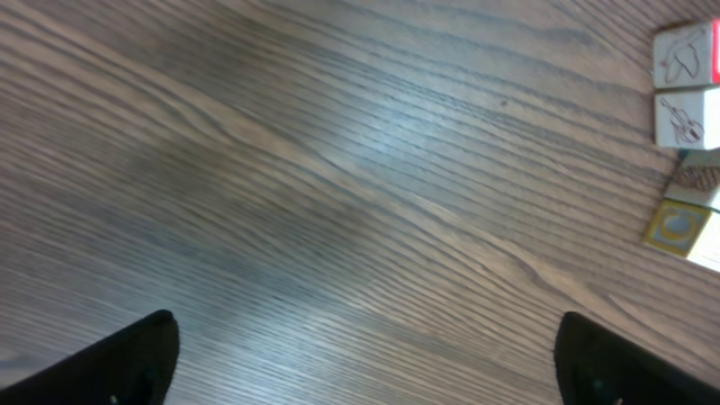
teleop check: sideways distance from claw to the block located at (686, 54)? Round it.
=> 17 centimeters right.
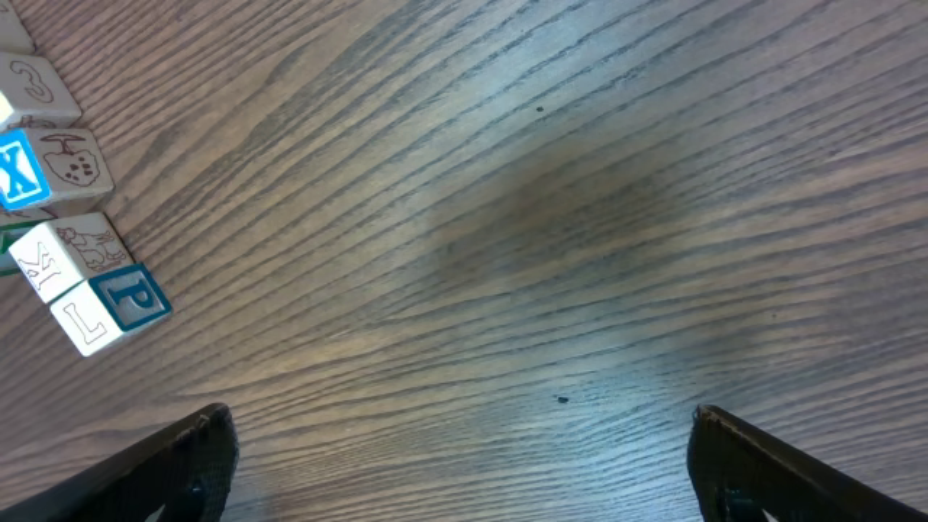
teleop check: sideways distance from claw to the blue block located at (23, 183)? Round it.
=> 19 centimeters left.
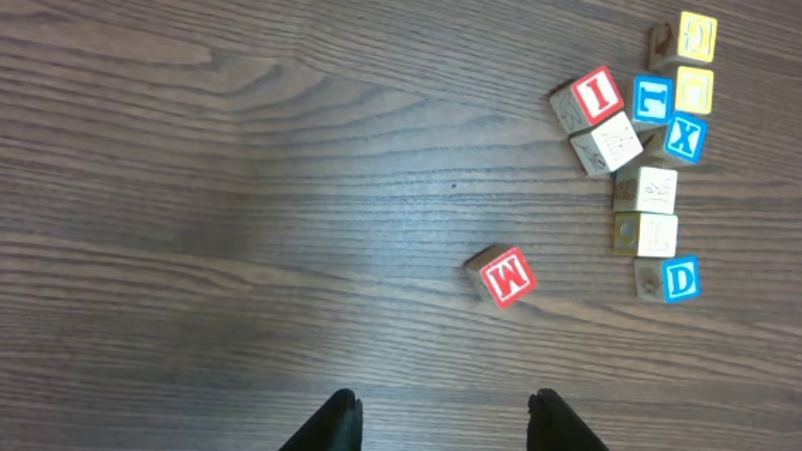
teleop check: sideways distance from claw to the blue block located at (685, 137)? Round it.
=> 17 centimeters right.
